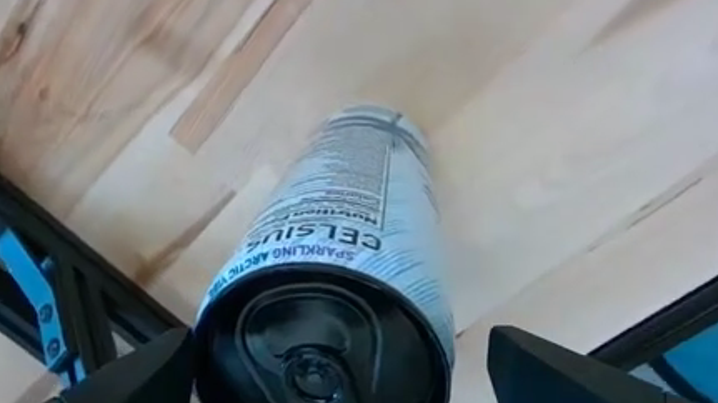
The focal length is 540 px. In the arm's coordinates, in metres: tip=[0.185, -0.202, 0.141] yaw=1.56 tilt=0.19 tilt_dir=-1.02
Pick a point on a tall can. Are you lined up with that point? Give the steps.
Tall can: pixel (329, 340)
Going straight down, the gripper lands at: (346, 353)
Error right in the image ~ -0.004 m
Error up in the image ~ 0.003 m
Image right, in the arm's axes = (cos(yaw), sin(yaw)) = (cos(1.56), sin(1.56)) = (0.011, 1.000)
Image up, in the arm's axes = (-sin(yaw), cos(yaw)) = (-1.000, 0.011)
Move = error right * image right + error up * image up = -0.004 * (0.011, 1.000) + 0.003 * (-1.000, 0.011) = (-0.003, -0.004) m
Target = tip + move = (0.185, -0.202) + (-0.003, -0.004) = (0.182, -0.206) m
Length of the move = sqrt((-0.003)**2 + (-0.004)**2) = 0.005 m
Lined up (within 0.02 m)? 0.005 < 0.02, so yes
